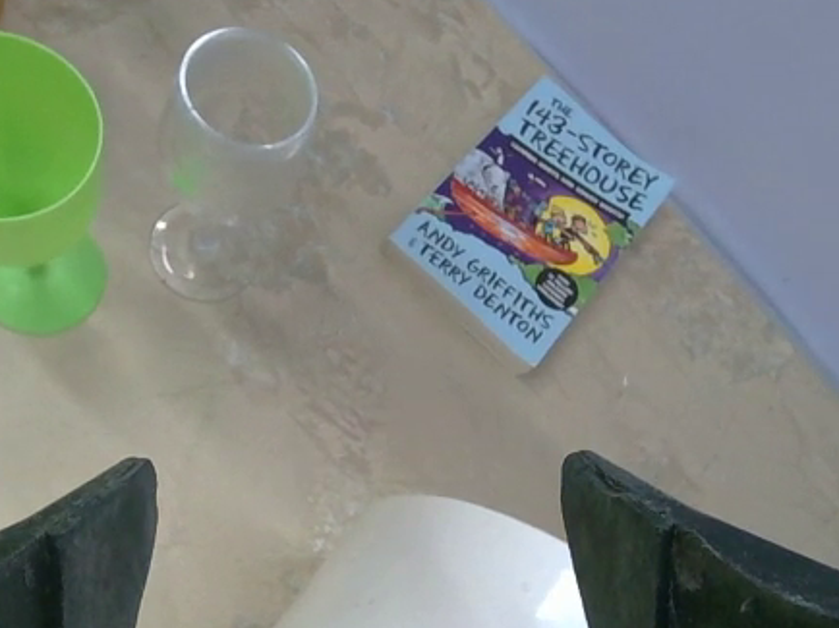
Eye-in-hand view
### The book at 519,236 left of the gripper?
nope

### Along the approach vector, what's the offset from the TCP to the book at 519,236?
About 0.330 metres, forward only.

